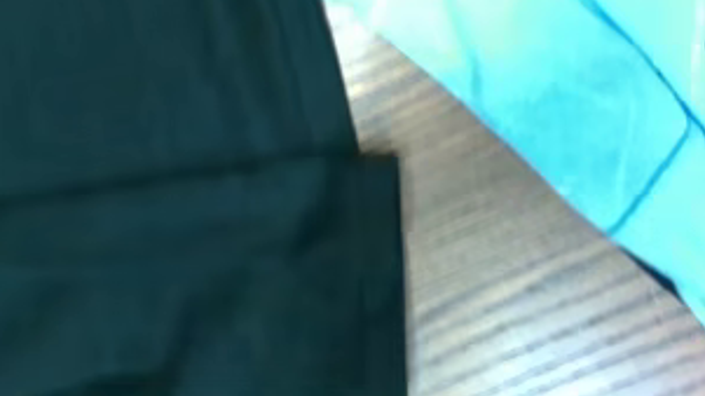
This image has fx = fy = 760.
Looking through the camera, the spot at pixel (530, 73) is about twenty-nine centimetres away.
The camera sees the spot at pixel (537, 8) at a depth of twenty-eight centimetres.
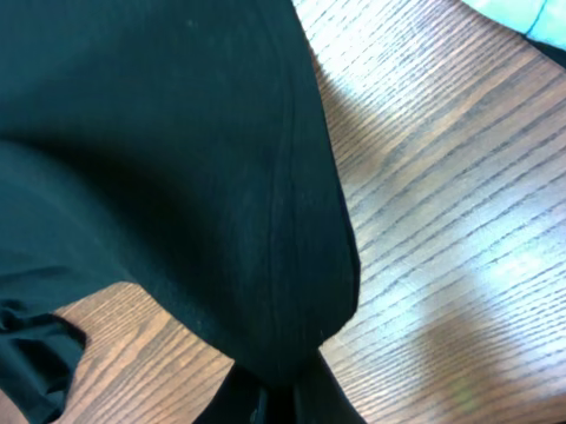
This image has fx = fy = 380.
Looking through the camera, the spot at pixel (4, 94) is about twenty-five centimetres away.
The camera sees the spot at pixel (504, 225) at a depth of twenty-one centimetres.
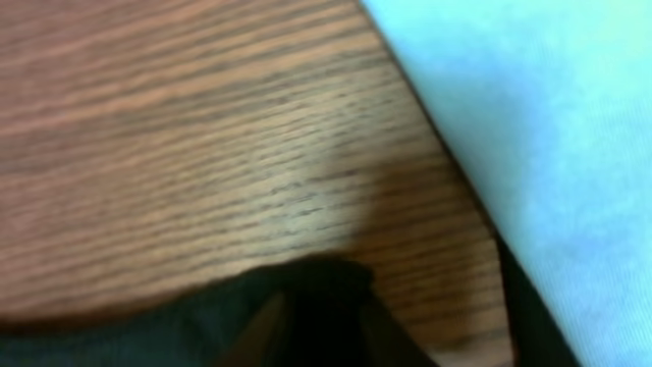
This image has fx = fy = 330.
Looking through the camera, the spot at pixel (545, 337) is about nine centimetres away.
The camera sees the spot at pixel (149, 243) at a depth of eleven centimetres.
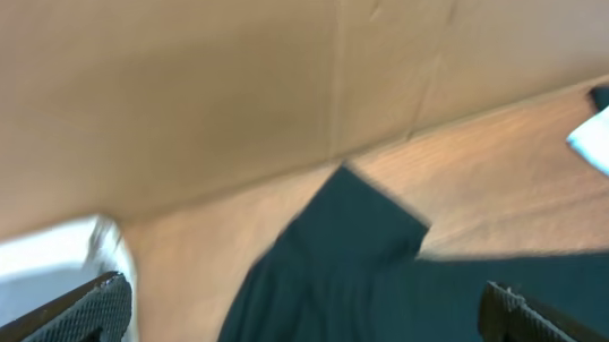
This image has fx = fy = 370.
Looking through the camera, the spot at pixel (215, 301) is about forty-six centimetres away.
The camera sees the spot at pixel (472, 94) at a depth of fifty-four centimetres.
